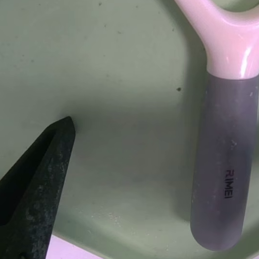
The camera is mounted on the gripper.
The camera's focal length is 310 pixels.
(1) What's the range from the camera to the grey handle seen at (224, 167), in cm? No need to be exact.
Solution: The depth is 10 centimetres.
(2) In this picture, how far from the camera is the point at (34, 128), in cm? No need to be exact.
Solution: About 13 centimetres.
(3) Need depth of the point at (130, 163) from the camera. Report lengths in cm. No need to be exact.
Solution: About 13 centimetres from the camera.
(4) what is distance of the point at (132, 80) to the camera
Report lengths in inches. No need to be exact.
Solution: 4 inches, roughly.
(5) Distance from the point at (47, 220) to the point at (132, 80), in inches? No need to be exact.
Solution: Somewhere around 2 inches.
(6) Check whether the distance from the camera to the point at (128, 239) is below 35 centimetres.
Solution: Yep.
